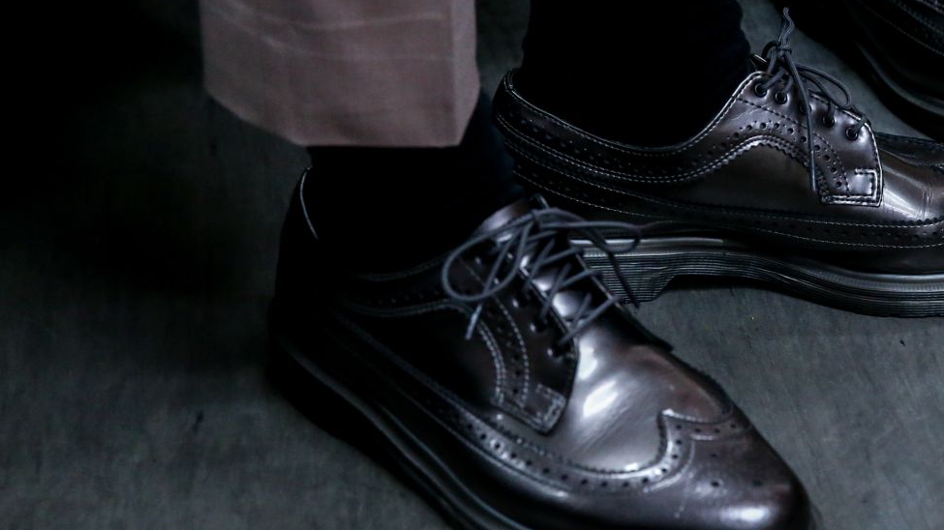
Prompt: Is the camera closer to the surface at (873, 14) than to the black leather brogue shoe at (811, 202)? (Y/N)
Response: N

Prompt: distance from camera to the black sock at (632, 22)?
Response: Roughly 102.1 centimetres

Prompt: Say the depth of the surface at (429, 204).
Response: Roughly 94.1 centimetres

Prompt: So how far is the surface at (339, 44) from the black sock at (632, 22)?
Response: Roughly 18.9 centimetres

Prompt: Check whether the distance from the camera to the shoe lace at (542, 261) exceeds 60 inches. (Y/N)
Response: N

